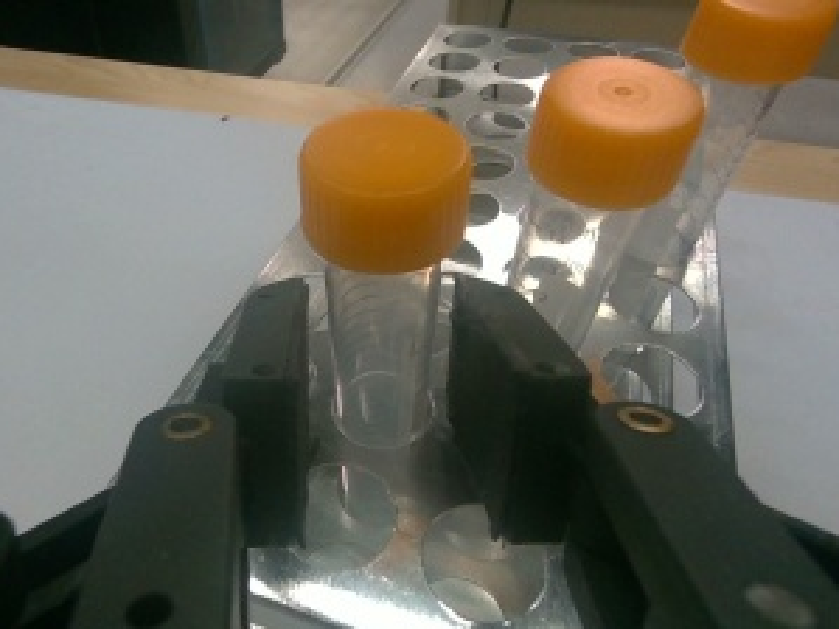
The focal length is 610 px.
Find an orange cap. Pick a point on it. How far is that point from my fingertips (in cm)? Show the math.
Where the fingertips would meet: pixel (384, 372), depth ≈ 11.2 cm
Orange cap: pixel (383, 158), depth ≈ 7.1 cm
Forward = object depth - fingertip depth = 7.1 - 11.2 = -4.1 cm
Right of the fingertips ≈ -0.3 cm
Down from the fingertips ≈ -2.7 cm
Distance = sqrt(forward^2 + right^2 + down^2) = sqrt((-4.1)^2 + (-0.3)^2 + (-2.7)^2) = 4.9 cm
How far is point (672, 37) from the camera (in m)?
1.236
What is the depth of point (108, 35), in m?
1.323
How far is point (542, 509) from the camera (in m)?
0.077
